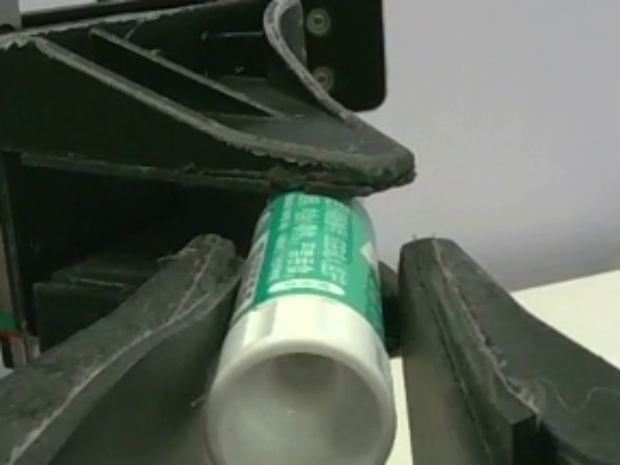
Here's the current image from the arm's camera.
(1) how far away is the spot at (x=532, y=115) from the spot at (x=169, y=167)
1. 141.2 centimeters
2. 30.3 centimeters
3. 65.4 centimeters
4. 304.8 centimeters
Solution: 3.
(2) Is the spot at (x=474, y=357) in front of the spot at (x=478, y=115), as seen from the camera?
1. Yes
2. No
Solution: 1.
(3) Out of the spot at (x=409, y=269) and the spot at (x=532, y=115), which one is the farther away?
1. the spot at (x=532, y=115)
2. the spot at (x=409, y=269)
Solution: 1.
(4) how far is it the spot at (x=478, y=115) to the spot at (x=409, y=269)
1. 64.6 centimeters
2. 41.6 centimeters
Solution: 1.
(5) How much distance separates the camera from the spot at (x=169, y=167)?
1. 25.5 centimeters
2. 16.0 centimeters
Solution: 2.
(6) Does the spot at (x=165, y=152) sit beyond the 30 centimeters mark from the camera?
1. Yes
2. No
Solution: 2.
